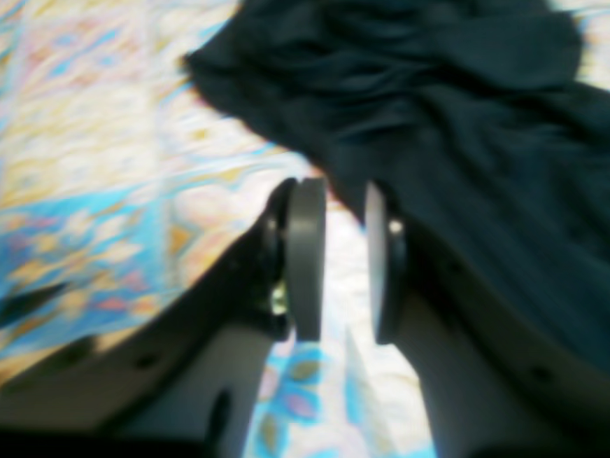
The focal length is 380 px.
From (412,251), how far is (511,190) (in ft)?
0.561

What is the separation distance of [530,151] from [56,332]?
29.3 cm

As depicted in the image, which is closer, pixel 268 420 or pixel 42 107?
pixel 268 420

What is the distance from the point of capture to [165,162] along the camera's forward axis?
0.253m

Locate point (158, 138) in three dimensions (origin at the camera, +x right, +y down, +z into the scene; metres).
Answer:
(-0.096, -0.060, 0.262)

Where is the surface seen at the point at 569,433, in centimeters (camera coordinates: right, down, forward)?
(3.1, 2.4, 4.2)

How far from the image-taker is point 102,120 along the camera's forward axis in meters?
0.270

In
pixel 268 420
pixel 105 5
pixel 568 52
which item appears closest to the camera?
pixel 268 420

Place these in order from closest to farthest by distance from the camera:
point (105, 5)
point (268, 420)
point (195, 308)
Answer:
point (195, 308) < point (268, 420) < point (105, 5)

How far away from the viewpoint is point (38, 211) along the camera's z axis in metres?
0.238

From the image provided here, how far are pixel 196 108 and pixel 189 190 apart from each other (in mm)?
67

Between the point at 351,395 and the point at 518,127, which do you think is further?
the point at 518,127

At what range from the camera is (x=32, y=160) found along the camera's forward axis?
0.839 ft

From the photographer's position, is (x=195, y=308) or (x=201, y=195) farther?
(x=201, y=195)

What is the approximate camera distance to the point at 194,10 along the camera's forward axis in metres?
0.324

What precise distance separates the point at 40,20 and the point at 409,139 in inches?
12.07

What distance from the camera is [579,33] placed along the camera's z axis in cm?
25.4

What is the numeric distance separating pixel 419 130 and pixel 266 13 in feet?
0.443

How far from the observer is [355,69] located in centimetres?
26.1

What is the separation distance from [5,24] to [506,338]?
16.27 inches

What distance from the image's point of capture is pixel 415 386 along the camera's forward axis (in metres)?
0.185

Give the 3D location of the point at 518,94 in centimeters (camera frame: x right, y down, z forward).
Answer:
(14.2, -9.0, 24.2)

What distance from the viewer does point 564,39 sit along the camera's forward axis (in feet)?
0.802
